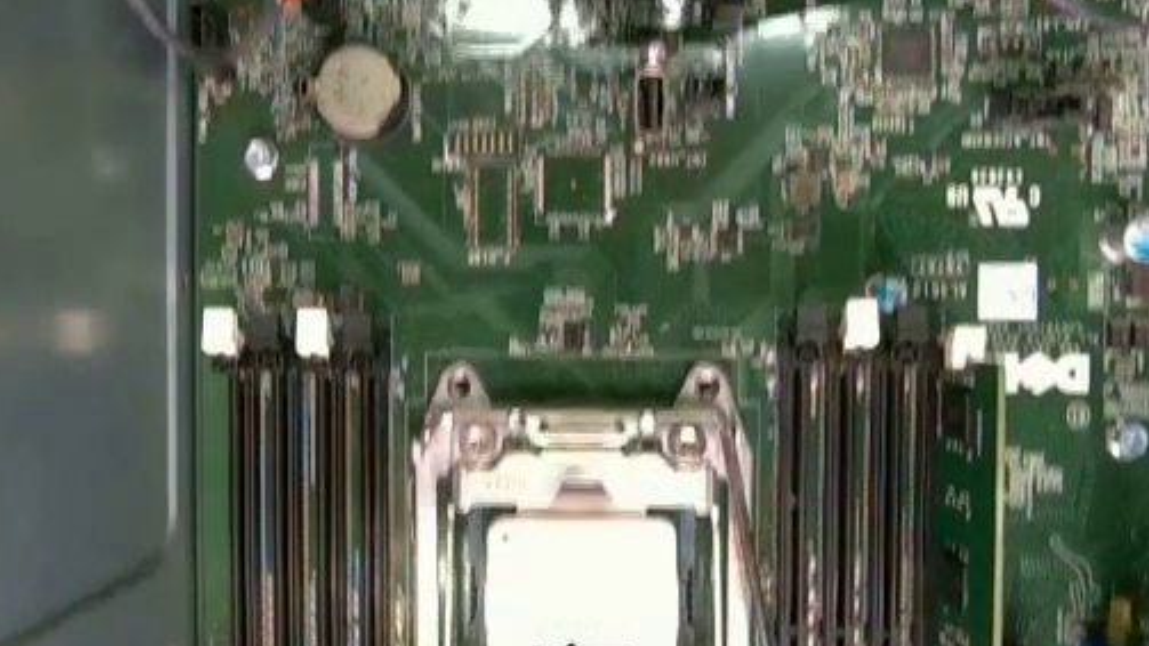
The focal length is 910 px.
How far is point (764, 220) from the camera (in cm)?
20.2
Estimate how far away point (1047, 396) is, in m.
0.20
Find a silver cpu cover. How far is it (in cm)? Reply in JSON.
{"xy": [567, 523], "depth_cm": 19.8}
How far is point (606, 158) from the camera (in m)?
0.20
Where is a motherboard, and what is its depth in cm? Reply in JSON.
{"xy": [766, 341], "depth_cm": 20.2}
